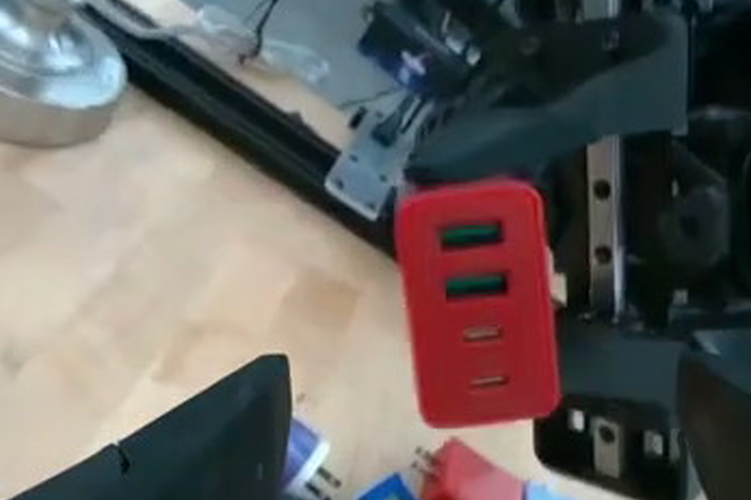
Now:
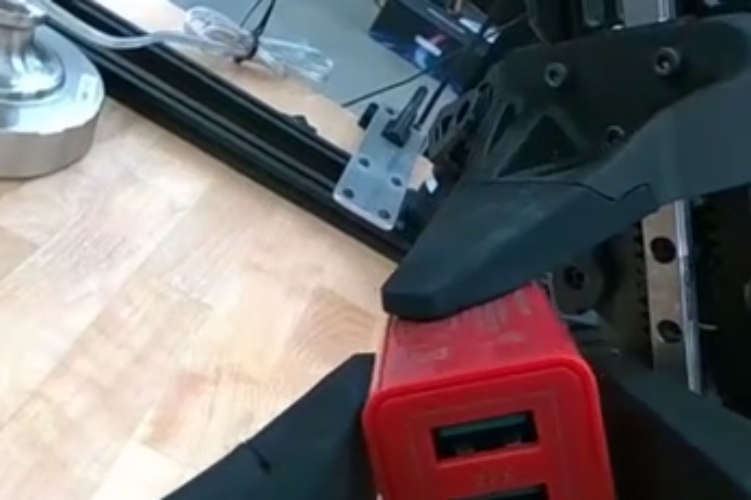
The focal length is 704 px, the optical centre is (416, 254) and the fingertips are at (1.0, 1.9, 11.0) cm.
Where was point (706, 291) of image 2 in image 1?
[632, 227]
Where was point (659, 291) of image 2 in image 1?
[597, 223]
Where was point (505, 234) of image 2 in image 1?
[490, 137]
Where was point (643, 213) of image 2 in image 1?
[586, 141]
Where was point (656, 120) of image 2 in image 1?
[599, 77]
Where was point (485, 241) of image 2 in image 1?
[476, 140]
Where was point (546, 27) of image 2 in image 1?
[526, 18]
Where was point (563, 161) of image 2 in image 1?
[532, 105]
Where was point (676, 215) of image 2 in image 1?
[612, 161]
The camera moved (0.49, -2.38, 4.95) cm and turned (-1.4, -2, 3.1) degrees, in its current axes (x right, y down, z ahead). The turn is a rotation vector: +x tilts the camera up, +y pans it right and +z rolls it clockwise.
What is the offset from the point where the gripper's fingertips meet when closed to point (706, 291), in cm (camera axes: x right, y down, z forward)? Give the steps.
Match in image 1: (632, 227)
Lens distortion: small
With the camera's turn undone = (632, 227) rotated by (1.4, 2, -3.1) degrees = (657, 197)
Parallax in y = 197 - 291 = -94 px
Pixels from centre = 197 - 254 = -57 px
Depth = (focal length * move down - pixels from centre * move ahead) / parallax = (704 * (-2.38) - (-57) * 4.95) / (-94) = (-1675.52 - (-282.15)) / (-94) = -1393.37 / (-94) = 14.8 cm
Right of the camera = (x - centre x) * depth / focal length = (706 - 416) * 14.8 / 704 = 6.1 cm
Down from the camera = (y - centre y) * depth / focal length = (291 - 254) * 14.8 / 704 = 0.8 cm
From the fingertips = (right, down, depth) - fingertips = (6.1, 0.8, 14.8) - (1.0, 1.9, 11.0) = (5.1, -1.1, 3.8) cm
If I closed now, would that point be between the fingertips? no
